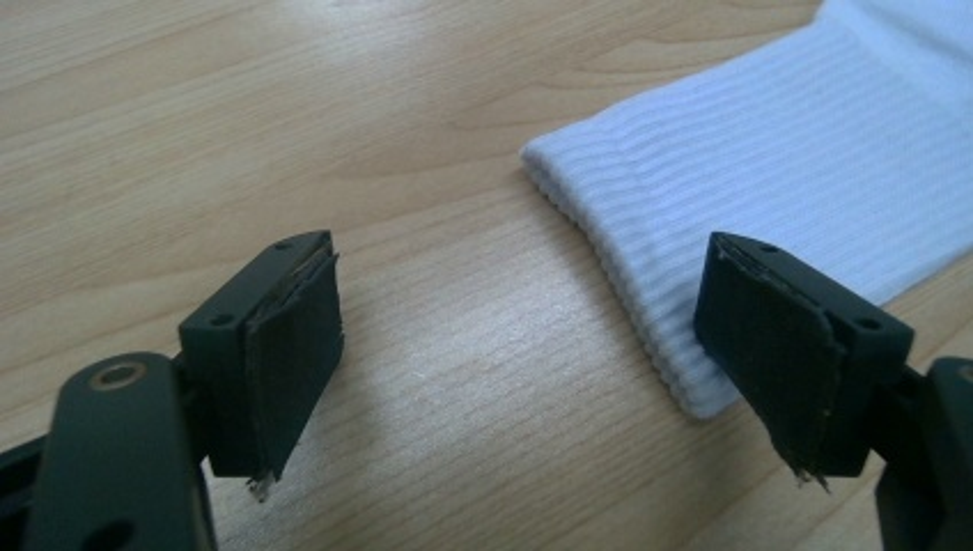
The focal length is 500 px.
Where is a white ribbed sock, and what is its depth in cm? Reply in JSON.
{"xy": [799, 150], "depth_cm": 12.4}
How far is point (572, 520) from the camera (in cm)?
9.4
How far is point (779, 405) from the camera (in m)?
0.075
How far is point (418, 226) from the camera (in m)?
0.116
